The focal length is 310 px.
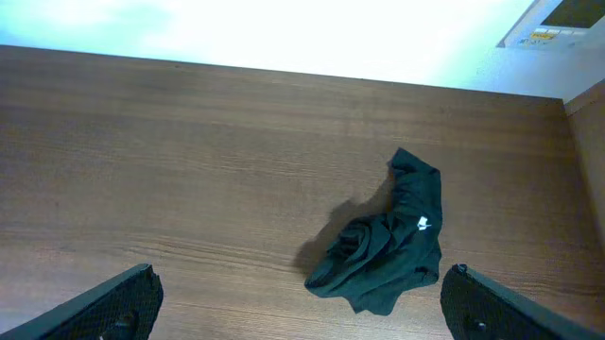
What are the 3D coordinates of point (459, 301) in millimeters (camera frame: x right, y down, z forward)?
(45, 37, 86)

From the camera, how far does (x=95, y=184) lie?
22.38 inches

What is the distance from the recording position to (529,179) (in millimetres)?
611

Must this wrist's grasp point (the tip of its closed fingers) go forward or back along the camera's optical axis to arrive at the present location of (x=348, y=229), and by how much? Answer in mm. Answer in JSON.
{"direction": "forward", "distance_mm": 421}

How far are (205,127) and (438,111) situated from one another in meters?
0.493

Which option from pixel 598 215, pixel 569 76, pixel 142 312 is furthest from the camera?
pixel 569 76

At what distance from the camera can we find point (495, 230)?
56.8 cm

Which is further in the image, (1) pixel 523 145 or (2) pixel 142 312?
(1) pixel 523 145

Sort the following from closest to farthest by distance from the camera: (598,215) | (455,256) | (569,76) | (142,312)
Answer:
(142,312) < (455,256) < (598,215) < (569,76)

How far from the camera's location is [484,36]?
55.4cm

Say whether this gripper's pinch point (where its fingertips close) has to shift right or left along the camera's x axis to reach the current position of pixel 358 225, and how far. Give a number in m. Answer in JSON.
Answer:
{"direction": "right", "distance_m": 0.097}

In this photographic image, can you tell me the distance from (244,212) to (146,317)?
0.474 m

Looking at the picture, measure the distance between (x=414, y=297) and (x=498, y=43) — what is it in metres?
0.488

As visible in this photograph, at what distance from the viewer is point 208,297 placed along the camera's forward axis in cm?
50.5

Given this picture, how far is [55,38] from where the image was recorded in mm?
644

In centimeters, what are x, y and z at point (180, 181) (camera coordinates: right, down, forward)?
(-22.5, 2.4, 57.7)

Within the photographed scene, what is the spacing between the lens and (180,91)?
0.652 meters

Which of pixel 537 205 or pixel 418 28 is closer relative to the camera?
pixel 418 28

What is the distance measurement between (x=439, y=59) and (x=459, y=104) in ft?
0.400

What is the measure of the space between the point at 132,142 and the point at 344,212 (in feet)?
1.429

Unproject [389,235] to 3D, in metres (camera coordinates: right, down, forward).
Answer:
(0.148, 0.109, 0.503)

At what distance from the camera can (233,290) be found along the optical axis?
511 millimetres

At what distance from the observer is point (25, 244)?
52.4 centimetres

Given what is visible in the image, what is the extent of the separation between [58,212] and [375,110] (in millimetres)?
640

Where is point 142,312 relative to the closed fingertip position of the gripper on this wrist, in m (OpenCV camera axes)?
(-0.045, 0.006, -0.007)

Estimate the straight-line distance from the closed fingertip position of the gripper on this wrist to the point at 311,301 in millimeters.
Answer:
454

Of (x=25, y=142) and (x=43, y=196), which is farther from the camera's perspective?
(x=25, y=142)
